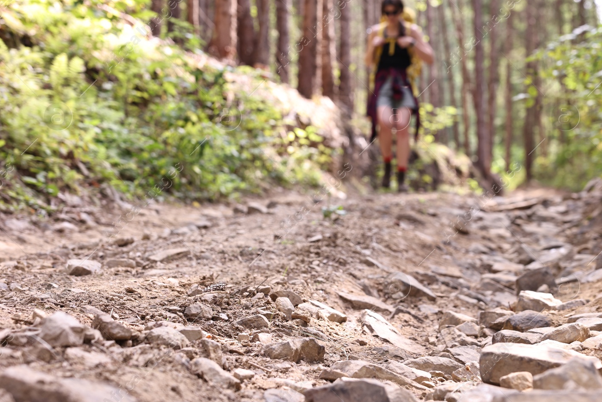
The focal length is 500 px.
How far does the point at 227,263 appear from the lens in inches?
129

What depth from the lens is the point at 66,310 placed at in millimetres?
2108

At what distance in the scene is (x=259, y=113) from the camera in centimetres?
759

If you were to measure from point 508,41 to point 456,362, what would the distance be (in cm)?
1936

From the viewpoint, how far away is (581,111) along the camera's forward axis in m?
6.74

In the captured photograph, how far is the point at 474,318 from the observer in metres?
2.91

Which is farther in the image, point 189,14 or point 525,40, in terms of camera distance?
point 525,40

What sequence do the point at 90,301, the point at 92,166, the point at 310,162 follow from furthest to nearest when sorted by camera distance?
the point at 310,162 → the point at 92,166 → the point at 90,301

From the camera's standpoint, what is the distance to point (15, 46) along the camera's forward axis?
566cm

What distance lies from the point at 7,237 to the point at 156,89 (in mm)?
3266

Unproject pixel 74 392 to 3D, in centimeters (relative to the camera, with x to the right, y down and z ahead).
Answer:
(-61, 51, 136)

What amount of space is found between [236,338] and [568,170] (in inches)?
612

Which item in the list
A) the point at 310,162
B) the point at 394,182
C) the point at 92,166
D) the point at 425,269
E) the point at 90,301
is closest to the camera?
the point at 90,301

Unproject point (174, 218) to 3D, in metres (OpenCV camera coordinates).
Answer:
(-1.23, 0.17, 4.93)

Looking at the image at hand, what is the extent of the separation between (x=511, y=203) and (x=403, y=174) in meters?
2.50

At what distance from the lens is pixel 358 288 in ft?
10.5

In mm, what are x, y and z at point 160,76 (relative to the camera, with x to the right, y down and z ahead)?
(-1874, -1657, 6702)

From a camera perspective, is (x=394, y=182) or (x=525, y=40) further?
(x=525, y=40)

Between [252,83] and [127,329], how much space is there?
684 cm

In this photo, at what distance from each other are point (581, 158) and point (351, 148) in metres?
8.20

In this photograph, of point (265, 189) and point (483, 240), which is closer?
point (483, 240)

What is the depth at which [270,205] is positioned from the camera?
562 centimetres

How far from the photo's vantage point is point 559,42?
5.59 m
